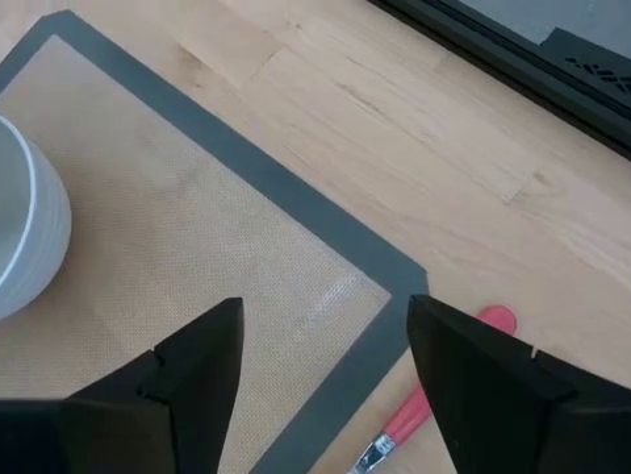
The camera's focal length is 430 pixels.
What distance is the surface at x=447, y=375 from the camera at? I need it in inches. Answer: 3.4
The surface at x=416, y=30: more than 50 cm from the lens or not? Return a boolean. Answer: False
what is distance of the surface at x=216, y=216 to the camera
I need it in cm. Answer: 29.4
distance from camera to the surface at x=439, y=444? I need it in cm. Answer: 23.9
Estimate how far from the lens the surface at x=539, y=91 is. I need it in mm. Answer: 271
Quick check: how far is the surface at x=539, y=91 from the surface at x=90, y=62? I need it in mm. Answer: 343
